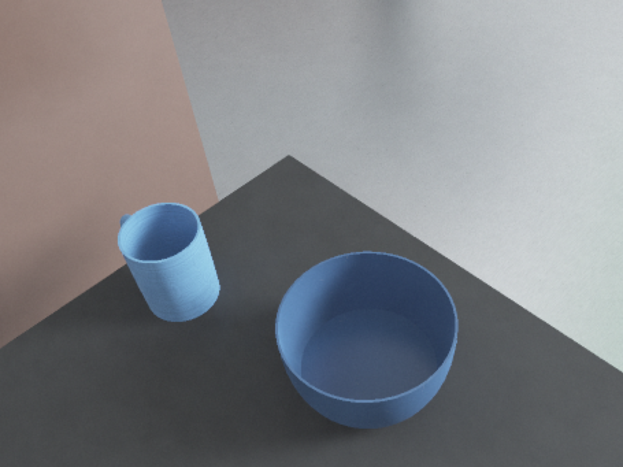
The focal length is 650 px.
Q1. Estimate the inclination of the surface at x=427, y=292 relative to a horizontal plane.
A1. 85°

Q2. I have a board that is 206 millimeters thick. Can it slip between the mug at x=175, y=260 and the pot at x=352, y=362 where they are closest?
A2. No

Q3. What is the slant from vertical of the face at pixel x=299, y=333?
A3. 16°

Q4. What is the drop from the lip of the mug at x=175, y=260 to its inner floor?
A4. 89 millimeters

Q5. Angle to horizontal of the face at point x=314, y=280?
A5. 88°

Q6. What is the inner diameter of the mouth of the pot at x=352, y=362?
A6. 147 millimeters

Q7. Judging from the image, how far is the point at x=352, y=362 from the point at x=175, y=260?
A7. 183 millimeters

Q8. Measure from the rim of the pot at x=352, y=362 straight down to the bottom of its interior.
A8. 69 millimeters

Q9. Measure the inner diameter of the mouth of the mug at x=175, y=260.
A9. 71 millimeters

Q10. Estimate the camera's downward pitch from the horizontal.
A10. 47°

